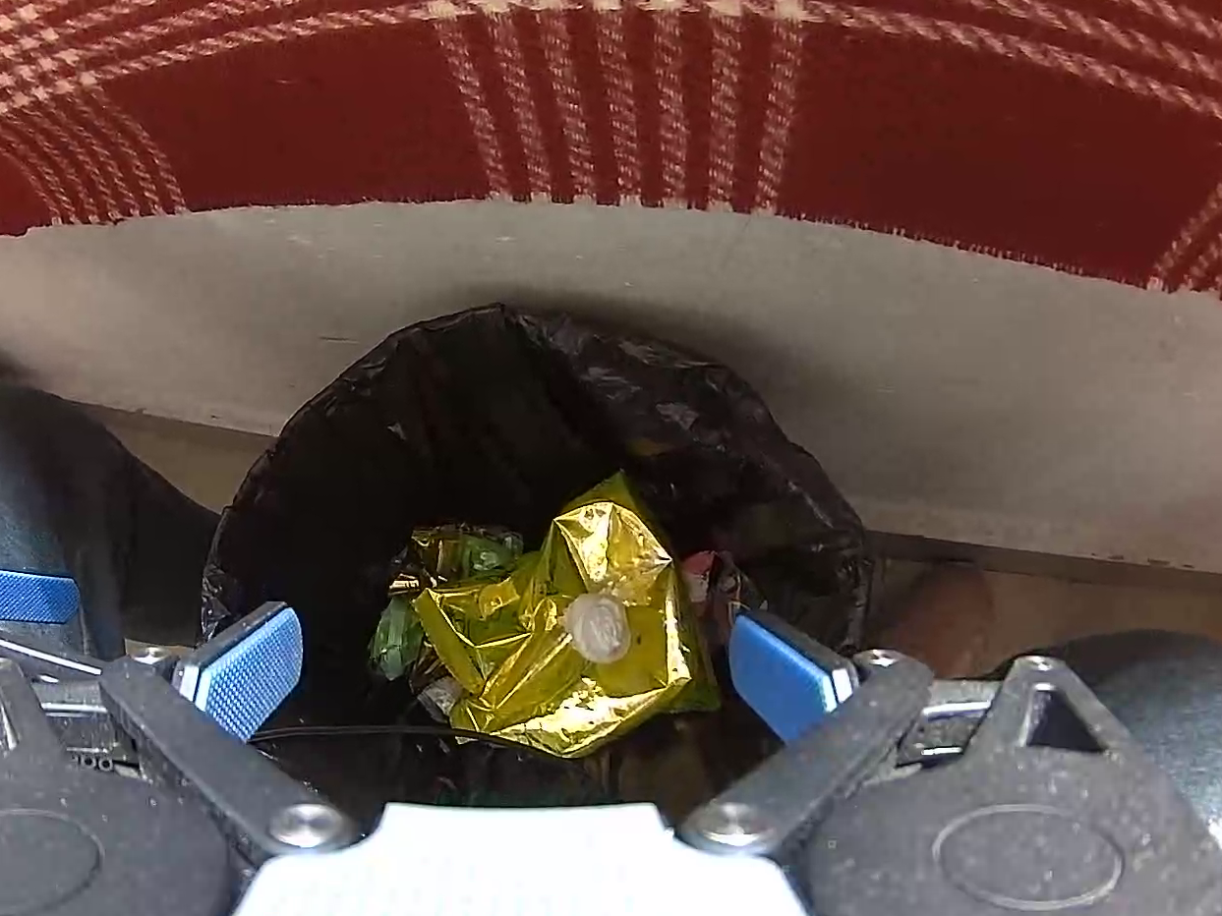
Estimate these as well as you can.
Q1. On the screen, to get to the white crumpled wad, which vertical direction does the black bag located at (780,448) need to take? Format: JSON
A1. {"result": "down"}

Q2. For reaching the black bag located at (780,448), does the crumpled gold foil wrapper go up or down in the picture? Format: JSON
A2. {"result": "up"}

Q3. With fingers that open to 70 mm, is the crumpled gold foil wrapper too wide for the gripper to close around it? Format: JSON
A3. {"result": true}

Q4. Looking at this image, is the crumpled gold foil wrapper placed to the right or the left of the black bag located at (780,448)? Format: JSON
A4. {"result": "left"}

